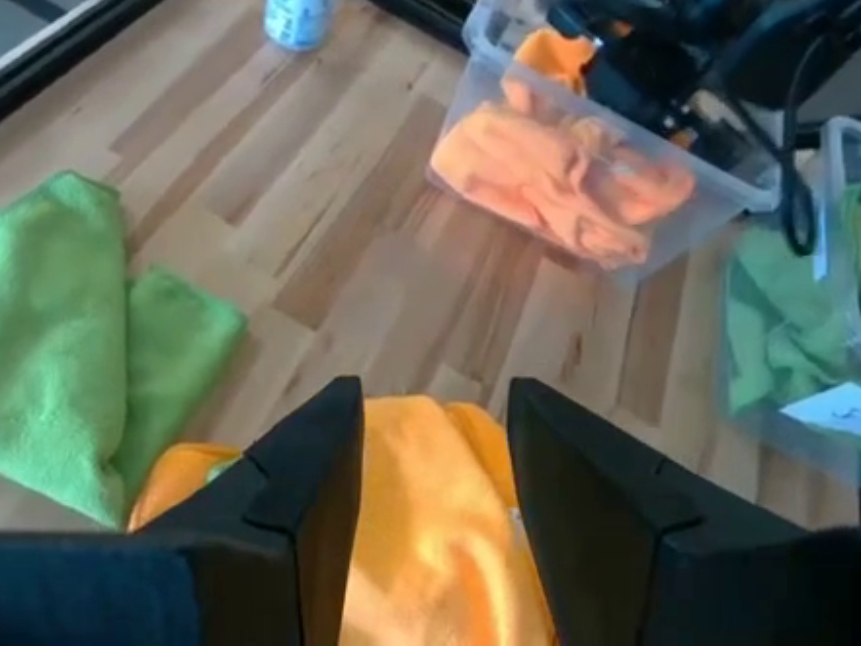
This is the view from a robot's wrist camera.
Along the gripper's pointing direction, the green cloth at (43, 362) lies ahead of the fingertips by 22.0 centimetres.
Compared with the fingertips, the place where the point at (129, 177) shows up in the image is higher.
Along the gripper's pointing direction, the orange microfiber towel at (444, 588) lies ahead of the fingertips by 15.7 centimetres.
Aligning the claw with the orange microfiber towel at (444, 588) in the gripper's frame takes 2.0 centimetres right and 19.3 centimetres down.
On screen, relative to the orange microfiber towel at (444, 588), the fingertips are higher.
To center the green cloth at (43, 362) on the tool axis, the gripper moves 20.1 centimetres left and 9.6 centimetres down.
